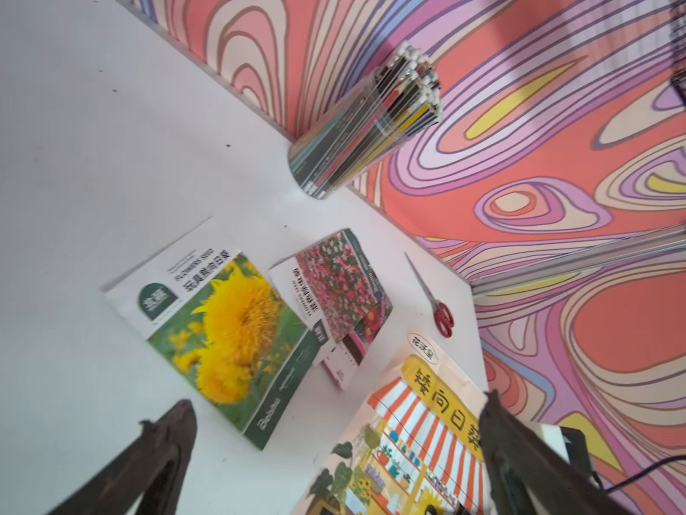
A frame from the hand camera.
Which is farther from the spot the photo was taken from, the surface at (x=42, y=171) or the pink-flower packet at (x=342, y=289)? Tell me briefly.
Answer: the pink-flower packet at (x=342, y=289)
How far back from the lens is the surface at (x=389, y=51)? Tell me briefly.
Answer: 346 mm or so.
What's the distance between the pink-flower packet at (x=342, y=289) and the surface at (x=474, y=377)? Tell me briefly.
Answer: Looks like 406 mm.
